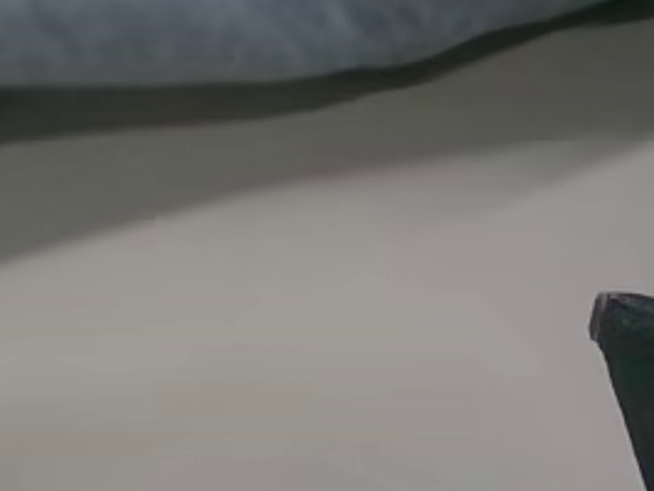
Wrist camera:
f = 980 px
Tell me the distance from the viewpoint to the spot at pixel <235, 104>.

23.0 cm

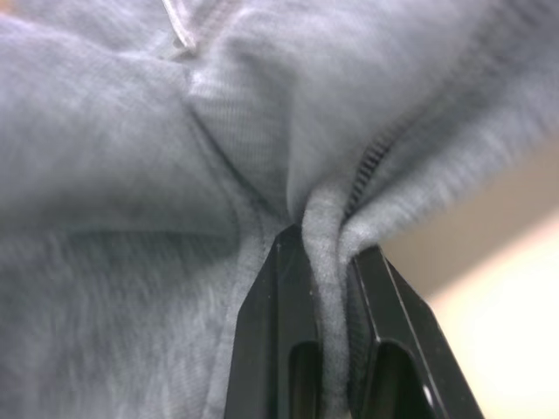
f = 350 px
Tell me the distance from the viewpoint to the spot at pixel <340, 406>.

6.6 cm

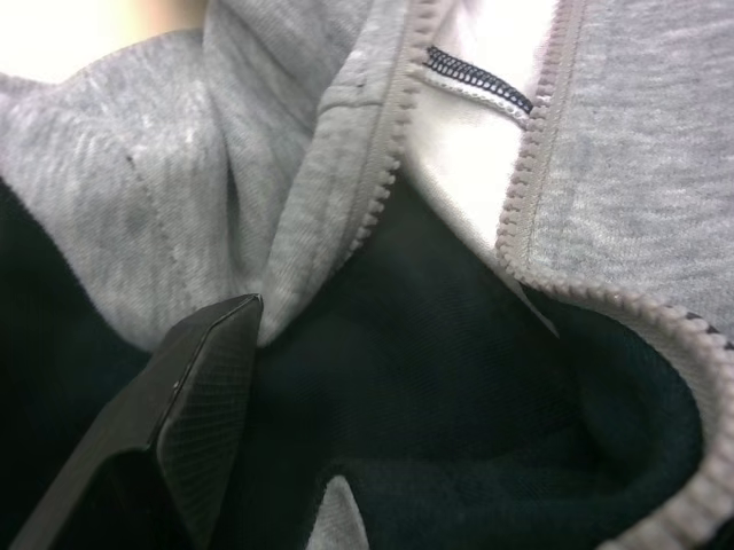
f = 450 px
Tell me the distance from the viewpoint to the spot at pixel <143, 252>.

8.7 cm

